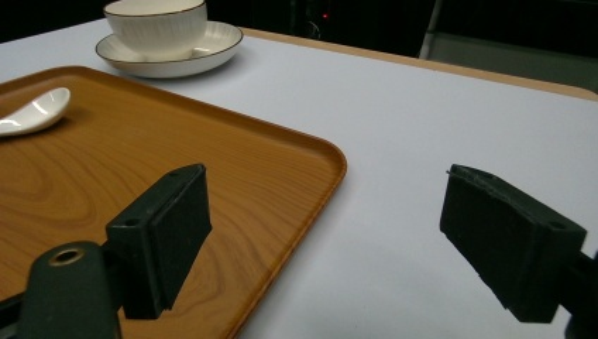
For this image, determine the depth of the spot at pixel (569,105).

347 millimeters.

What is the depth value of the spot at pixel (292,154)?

264 millimeters.

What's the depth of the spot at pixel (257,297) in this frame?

155 millimeters.

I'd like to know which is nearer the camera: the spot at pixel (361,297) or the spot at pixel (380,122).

The spot at pixel (361,297).

